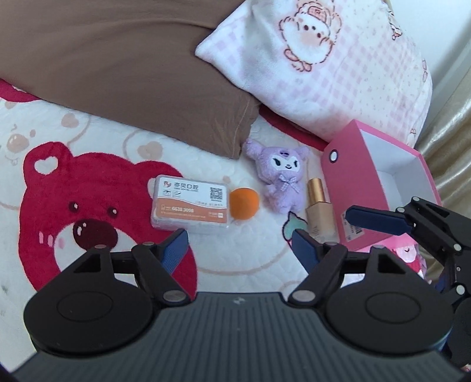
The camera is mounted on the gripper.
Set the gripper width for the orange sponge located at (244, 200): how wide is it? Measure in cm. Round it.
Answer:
approximately 4 centimetres
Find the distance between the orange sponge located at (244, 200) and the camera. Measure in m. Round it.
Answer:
approximately 0.27 metres
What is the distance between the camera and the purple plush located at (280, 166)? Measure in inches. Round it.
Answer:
approximately 12 inches
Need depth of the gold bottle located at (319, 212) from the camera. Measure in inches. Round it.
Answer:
approximately 12 inches
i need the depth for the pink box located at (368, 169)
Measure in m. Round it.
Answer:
approximately 0.28 metres
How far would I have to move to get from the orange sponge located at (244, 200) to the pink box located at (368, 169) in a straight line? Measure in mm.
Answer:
approximately 190 millimetres
